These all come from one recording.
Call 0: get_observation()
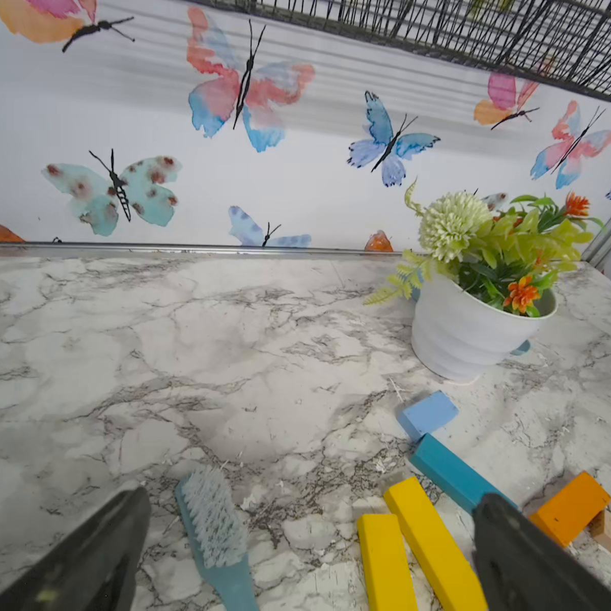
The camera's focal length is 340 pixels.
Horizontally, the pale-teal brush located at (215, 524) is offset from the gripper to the left.
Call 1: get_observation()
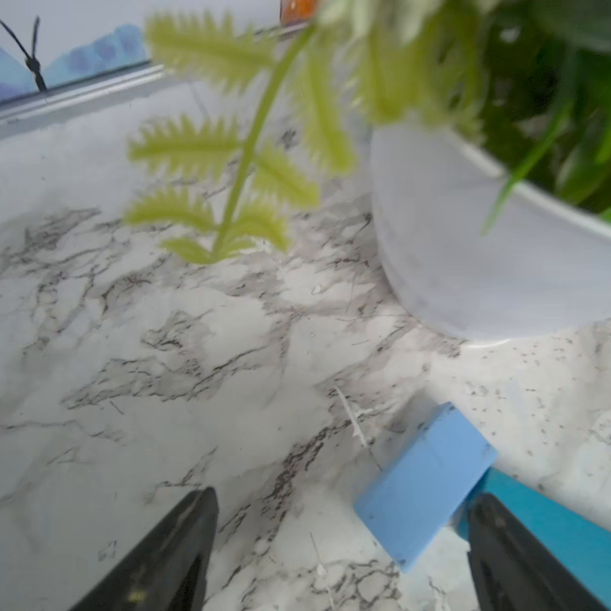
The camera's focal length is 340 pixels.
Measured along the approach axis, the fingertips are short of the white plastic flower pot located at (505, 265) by 22 mm.
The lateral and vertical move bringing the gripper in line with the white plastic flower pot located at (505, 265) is 43 mm to the right and 58 mm up.
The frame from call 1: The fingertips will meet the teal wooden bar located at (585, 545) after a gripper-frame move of 100 mm to the right, 54 mm down and 22 mm forward.
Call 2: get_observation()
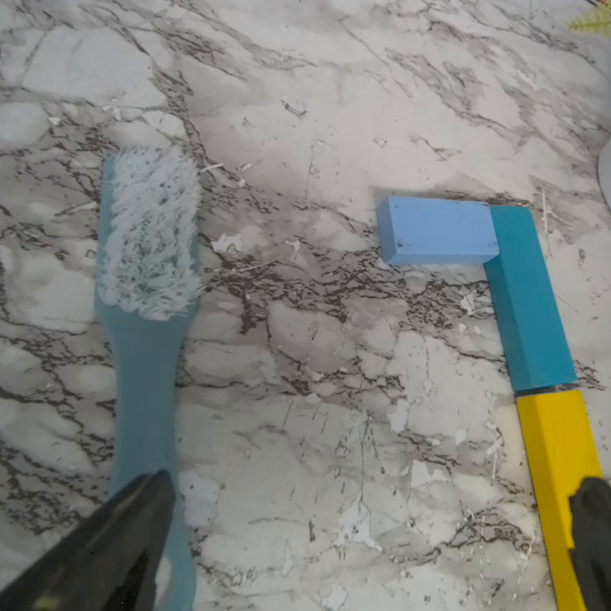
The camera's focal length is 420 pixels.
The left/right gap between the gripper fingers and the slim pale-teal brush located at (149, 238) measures 80 mm to the left.
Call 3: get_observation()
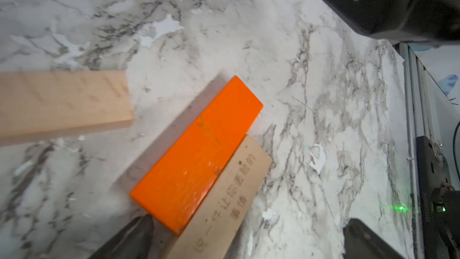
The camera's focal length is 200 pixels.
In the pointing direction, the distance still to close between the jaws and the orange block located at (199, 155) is 27 mm.
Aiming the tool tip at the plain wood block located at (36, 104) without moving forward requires 85 mm to the left and 53 mm up.
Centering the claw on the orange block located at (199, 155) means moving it 25 mm to the left and 17 mm up.
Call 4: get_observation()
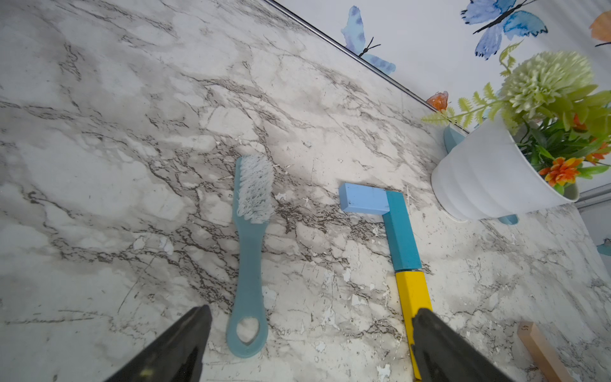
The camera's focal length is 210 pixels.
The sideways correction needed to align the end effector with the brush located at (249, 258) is 51 mm to the left.
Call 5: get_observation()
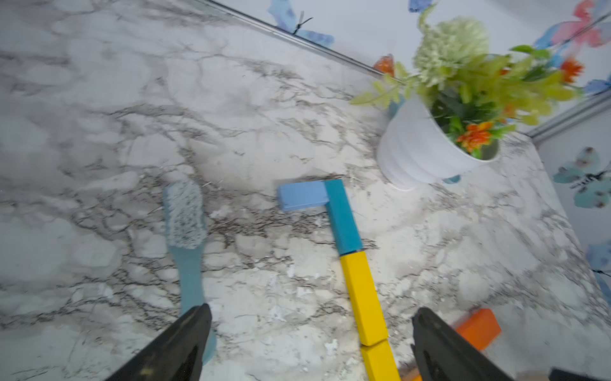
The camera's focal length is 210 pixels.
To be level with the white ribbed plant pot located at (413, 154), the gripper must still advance 203 mm.
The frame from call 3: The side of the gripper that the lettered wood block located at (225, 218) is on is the left.
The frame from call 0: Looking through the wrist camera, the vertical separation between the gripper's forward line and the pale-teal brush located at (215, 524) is 149 mm down.
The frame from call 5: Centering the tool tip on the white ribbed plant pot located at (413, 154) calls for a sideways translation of 134 mm to the right.
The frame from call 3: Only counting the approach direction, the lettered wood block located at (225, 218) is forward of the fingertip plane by 11 mm.
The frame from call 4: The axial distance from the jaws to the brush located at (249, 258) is 80 mm.
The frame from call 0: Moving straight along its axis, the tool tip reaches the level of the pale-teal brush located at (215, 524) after 91 mm.
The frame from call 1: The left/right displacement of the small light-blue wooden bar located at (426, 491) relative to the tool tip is 37 mm to the right.
